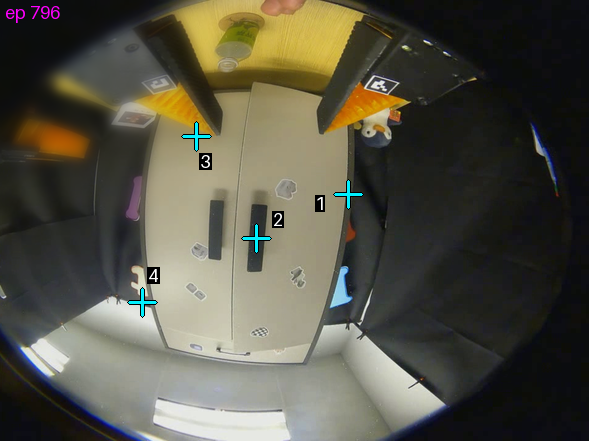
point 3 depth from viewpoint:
375 millimetres
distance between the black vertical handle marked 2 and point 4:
1174 millimetres
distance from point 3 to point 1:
382 millimetres
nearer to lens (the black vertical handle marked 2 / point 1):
the black vertical handle marked 2
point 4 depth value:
891 millimetres
